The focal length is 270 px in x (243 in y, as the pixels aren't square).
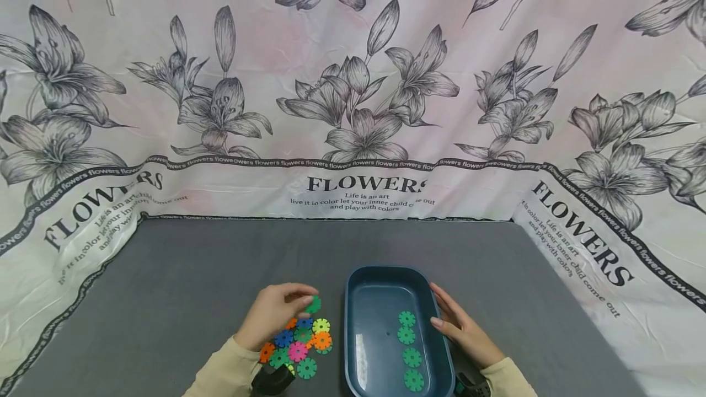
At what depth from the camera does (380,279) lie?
21.37 inches

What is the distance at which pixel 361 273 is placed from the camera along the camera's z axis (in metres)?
0.55

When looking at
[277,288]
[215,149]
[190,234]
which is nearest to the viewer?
[277,288]

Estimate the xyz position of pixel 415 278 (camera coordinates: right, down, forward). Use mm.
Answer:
(140, 181, 550)

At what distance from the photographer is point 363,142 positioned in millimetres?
558

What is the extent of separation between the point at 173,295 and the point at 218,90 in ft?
1.43

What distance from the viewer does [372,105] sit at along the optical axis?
50.2 cm

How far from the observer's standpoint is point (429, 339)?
49.1 centimetres

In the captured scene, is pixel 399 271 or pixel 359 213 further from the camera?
pixel 359 213

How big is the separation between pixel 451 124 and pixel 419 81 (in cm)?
12.1

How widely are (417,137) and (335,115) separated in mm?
183

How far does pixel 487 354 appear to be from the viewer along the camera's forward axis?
1.370 feet

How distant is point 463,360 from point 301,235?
43.0 centimetres

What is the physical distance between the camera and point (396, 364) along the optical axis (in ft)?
1.50

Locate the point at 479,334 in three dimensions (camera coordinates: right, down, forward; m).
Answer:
(0.217, 0.247, 0.442)

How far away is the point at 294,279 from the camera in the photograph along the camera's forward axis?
559mm

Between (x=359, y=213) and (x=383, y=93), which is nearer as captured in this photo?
(x=383, y=93)

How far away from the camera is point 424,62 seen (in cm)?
47.4

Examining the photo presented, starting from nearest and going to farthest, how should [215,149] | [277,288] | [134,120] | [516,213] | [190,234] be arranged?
[277,288]
[134,120]
[215,149]
[190,234]
[516,213]

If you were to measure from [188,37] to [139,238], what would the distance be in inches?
19.65

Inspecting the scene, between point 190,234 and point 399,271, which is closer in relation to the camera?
point 399,271

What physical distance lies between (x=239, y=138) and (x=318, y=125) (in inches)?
6.43

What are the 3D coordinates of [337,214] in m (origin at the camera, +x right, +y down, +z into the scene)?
(-0.028, 0.044, 0.704)
